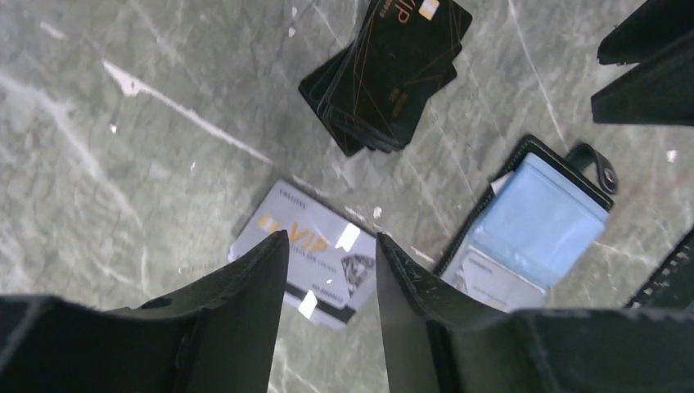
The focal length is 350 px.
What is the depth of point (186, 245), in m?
0.218
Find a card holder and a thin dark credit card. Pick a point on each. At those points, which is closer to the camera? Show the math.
Card holder: at (584, 155), depth ≈ 25.7 cm
Thin dark credit card: at (408, 41), depth ≈ 20.3 cm
Compare the depths: 20.3 < 25.7
Answer: thin dark credit card
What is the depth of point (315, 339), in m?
0.258
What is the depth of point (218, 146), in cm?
20.6
